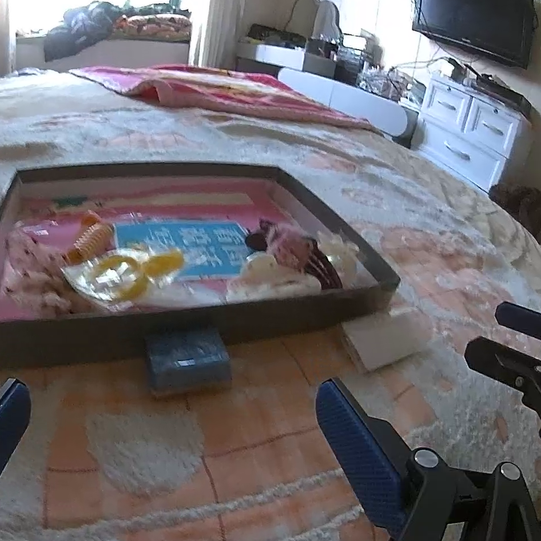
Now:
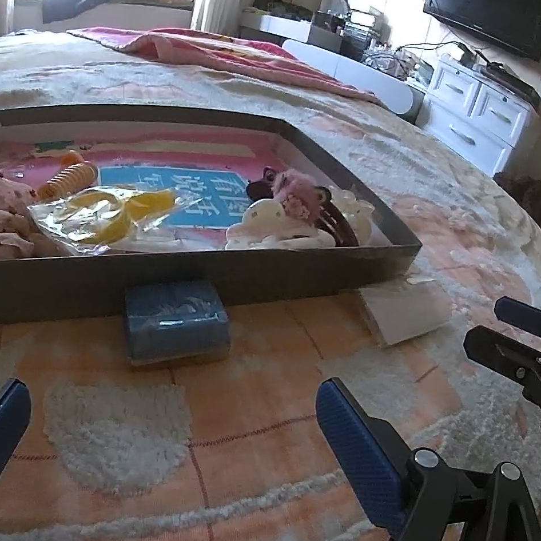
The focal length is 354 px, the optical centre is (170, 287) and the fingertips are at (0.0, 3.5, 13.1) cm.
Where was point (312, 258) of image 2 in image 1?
[300, 302]
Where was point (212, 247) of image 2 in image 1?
[216, 300]
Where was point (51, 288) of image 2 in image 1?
[88, 338]
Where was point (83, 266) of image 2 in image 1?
[112, 320]
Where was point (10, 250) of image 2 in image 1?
[53, 308]
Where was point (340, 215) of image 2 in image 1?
[326, 260]
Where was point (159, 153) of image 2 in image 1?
[166, 207]
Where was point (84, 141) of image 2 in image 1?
[99, 197]
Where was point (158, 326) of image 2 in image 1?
[174, 365]
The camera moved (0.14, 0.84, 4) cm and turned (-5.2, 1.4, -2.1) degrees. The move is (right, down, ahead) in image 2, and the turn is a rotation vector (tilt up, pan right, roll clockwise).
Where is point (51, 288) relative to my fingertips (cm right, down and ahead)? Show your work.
Match in image 1: (88, 338)
Lens distortion: small
Corrected for the turn = (88, 338) rotated by (5.2, -1.4, 2.1) degrees = (78, 303)
Disparity in x = 78 - 51 = 27 px
Pixels from centre = 78 - 170 = -92 px
Depth = (focal length * move right - pixels from centre * move ahead) / disparity = (354 * 0.14 - (-92) * 4) / 27 = (49.56 - (-368)) / 27 = 417.56 / 27 = 15.5 cm
Right of the camera: about -5.4 cm
Down from the camera: about 0.0 cm
From the fingertips = (right, down, depth) - fingertips = (-5.4, 0.0, 15.5) - (0.0, 3.5, 13.1) = (-5.4, -3.5, 2.4) cm
Would closing now pinch that exact spot? no
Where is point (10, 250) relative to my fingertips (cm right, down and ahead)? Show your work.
Match in image 1: (53, 308)
Lens distortion: too large to triangulate
Estimated depth: about 14.2 cm
Right of the camera: about -7.0 cm
Down from the camera: about -1.6 cm
From the fingertips = (right, down, depth) - fingertips = (-7.0, -1.6, 14.2) - (0.0, 3.5, 13.1) = (-7.0, -5.1, 1.1) cm
Would closing now pinch that exact spot? no
